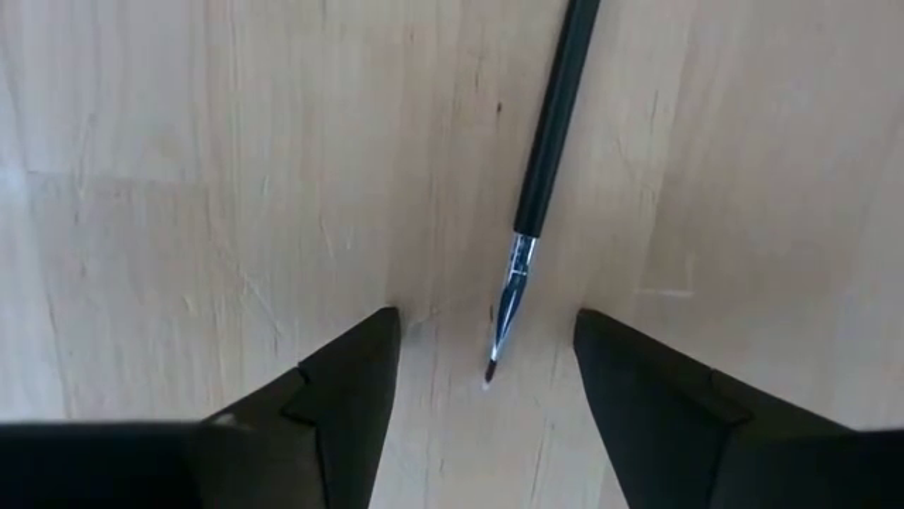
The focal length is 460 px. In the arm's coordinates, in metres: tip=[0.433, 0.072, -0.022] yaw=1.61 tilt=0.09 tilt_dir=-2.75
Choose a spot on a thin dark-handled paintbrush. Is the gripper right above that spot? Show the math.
Thin dark-handled paintbrush: at (544, 136)
Spot straight below the gripper: (494, 330)
Gap right in the picture ≈ 0.007 m
Gap up in the picture ≈ 0.046 m
Picture right, in the arm's axes = (cos(yaw), sin(yaw)) = (cos(1.61), sin(1.61)) = (-0.039, 0.999)
Picture up, in the arm's axes = (-sin(yaw), cos(yaw)) = (-0.999, -0.039)
Move = gap right × picture right + gap up × picture up = 0.007 × (-0.039, 0.999) + 0.046 × (-0.999, -0.039) = (-0.046, 0.005) m
New position = tip + move = (0.433, 0.072) + (-0.046, 0.005) = (0.387, 0.077) m
Length of the move = √((-0.046)² + 0.005²) = 0.046 m
Lined up (within 0.02 m)? 0.046 ≥ 0.02, so no
